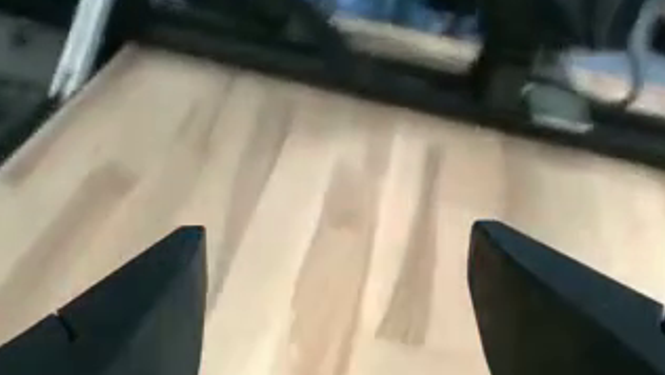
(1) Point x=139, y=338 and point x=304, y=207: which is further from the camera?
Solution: Point x=304, y=207 is farther.
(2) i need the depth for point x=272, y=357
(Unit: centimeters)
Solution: 40 cm from the camera.
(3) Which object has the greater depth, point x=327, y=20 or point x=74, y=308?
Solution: Point x=327, y=20, by depth.
